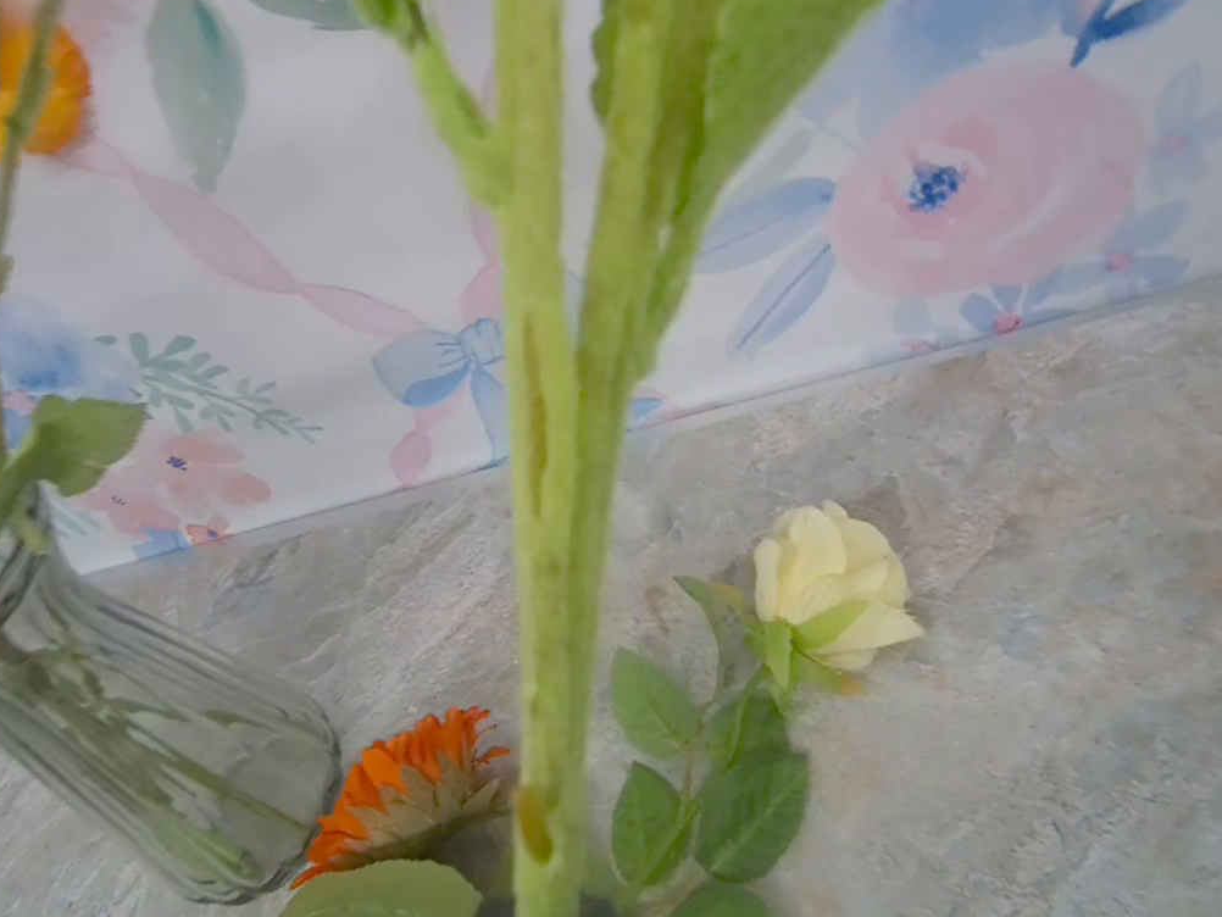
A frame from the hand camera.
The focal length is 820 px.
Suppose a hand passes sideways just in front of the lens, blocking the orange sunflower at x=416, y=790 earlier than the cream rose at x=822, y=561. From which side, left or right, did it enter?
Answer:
left
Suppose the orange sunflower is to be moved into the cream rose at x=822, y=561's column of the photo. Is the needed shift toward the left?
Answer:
no
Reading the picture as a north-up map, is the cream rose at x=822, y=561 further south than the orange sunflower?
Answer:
no
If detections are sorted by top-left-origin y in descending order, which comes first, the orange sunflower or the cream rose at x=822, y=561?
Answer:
the orange sunflower
